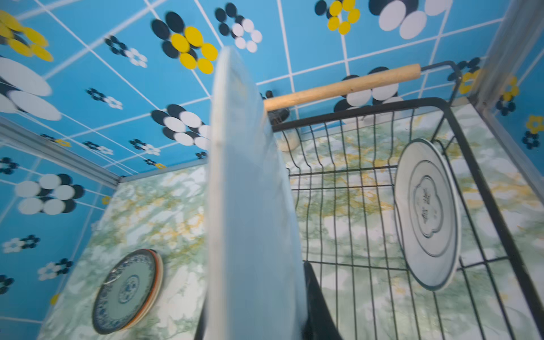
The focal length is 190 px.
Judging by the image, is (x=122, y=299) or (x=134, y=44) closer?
(x=134, y=44)

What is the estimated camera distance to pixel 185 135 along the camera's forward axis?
1.830ft

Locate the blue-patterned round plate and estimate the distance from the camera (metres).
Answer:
(126, 289), 0.412 metres

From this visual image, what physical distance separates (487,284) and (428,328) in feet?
0.32

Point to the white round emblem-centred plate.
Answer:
[250,206]

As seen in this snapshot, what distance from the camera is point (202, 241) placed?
0.45 metres

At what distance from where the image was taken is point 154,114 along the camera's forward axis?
0.50m

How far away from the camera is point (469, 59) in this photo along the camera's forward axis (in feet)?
1.24

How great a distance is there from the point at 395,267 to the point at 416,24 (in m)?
0.39

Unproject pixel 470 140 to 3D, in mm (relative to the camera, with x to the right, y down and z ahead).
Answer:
(362, -47, 368)

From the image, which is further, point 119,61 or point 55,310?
point 55,310

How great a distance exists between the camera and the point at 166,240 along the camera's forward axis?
1.576 feet

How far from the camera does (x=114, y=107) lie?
483 mm

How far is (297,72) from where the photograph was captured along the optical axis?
15.89 inches

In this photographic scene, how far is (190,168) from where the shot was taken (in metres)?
0.59

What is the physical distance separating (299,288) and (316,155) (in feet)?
1.30

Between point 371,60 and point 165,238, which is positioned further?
point 165,238

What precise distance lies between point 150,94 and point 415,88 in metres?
0.62

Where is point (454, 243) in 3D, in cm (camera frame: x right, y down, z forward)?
(16.9, 7.1, 18.7)
